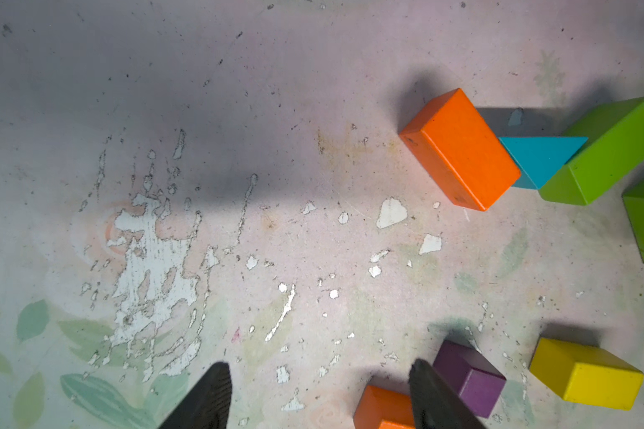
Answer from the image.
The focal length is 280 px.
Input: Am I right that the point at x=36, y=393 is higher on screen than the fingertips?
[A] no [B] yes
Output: [A]
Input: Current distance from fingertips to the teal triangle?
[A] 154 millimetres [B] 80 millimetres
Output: [A]
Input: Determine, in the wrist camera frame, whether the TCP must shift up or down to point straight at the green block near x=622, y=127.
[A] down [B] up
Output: [B]
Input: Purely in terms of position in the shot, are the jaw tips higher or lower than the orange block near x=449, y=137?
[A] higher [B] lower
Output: [B]
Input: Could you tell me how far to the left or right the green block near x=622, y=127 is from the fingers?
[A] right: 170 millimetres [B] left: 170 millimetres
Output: [A]
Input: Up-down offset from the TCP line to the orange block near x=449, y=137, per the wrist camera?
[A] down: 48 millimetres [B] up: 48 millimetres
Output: [B]
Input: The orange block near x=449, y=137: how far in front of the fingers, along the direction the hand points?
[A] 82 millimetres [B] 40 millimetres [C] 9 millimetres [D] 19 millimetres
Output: [A]
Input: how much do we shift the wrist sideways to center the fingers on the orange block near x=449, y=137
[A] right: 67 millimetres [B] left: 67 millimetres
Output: [A]
